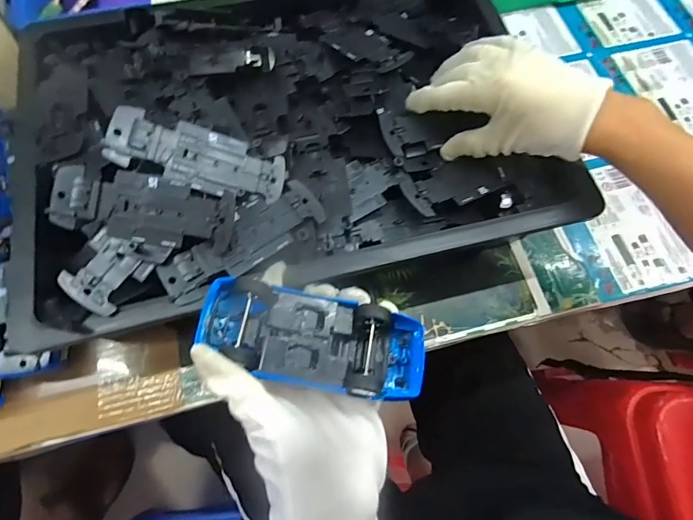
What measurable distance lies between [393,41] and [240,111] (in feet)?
0.559

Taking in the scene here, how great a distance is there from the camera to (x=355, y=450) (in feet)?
0.814

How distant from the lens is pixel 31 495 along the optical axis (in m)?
0.810

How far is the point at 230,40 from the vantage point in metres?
0.382

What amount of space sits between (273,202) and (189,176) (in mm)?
65

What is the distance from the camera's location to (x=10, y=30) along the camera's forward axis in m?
0.381

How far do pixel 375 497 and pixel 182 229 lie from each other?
211 millimetres

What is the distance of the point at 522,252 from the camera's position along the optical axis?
1.374 ft

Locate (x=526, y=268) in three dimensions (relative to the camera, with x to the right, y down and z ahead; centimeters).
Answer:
(17.6, 0.7, 41.2)

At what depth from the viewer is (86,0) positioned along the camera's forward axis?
0.418 metres

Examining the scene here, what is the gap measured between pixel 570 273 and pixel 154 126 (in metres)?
0.393

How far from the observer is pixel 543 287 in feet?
1.332

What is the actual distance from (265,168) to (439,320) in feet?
0.691

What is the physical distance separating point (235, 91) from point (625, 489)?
723 millimetres

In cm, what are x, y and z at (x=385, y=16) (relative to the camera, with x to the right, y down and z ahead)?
(4.1, -26.2, 43.1)

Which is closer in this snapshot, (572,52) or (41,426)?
(41,426)

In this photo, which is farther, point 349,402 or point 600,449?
point 600,449

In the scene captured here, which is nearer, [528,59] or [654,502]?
[528,59]

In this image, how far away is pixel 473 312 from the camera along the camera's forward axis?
39.5 cm

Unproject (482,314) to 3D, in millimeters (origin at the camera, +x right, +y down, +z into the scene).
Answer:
(127, 50, 395)

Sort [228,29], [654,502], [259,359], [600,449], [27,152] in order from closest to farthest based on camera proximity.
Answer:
[259,359]
[27,152]
[228,29]
[654,502]
[600,449]

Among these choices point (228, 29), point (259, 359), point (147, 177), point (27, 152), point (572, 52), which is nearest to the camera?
point (259, 359)

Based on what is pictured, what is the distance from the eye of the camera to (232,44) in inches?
14.99
